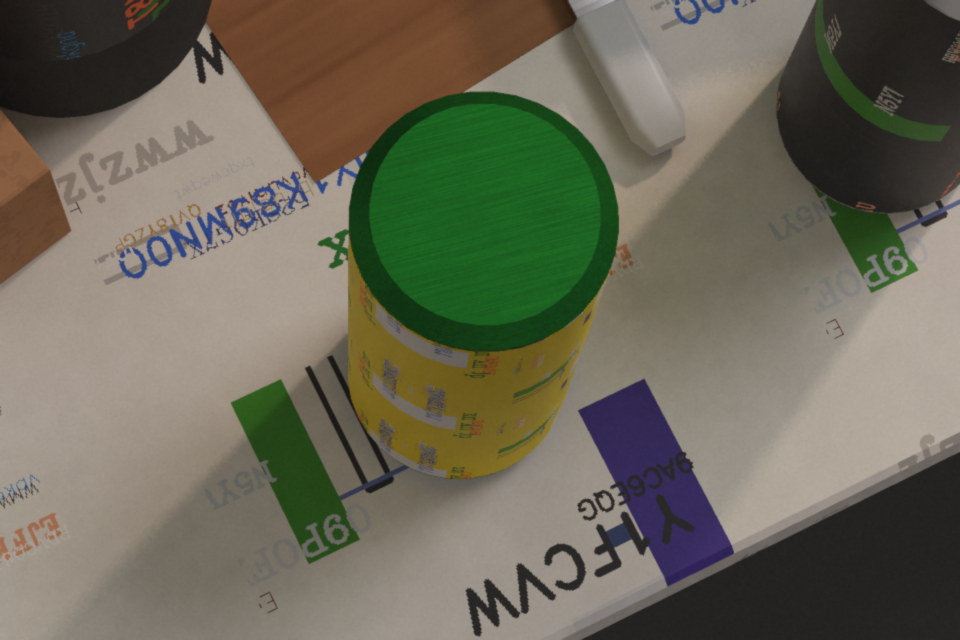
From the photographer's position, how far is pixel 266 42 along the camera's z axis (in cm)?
65.5

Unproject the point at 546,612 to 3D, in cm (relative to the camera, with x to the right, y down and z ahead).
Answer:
(1.6, 7.0, 62.2)

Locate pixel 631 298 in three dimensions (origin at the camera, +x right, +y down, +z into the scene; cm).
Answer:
(3.7, -0.5, 64.3)

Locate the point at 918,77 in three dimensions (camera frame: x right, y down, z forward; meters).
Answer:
(0.094, -0.052, 0.560)

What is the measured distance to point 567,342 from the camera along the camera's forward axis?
525mm

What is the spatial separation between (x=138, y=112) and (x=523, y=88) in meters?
0.096

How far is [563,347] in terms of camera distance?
0.526 metres

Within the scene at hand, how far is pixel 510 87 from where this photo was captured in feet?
2.150

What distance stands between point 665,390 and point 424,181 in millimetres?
148

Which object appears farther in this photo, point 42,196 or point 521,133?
point 42,196

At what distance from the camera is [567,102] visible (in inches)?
25.79

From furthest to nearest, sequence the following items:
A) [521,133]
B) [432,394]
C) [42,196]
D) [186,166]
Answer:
[186,166] → [42,196] → [432,394] → [521,133]

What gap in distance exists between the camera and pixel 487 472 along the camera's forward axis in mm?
621

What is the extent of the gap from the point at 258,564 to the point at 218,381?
1.81 inches

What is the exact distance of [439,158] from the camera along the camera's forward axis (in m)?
0.509

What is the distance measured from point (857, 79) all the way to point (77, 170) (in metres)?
0.195

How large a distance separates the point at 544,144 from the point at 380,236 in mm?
37

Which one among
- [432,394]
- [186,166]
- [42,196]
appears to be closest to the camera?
[432,394]

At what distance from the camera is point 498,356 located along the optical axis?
1.667ft

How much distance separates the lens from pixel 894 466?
0.636 metres

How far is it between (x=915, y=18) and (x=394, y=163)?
0.114 metres

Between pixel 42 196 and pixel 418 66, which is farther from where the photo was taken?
pixel 418 66
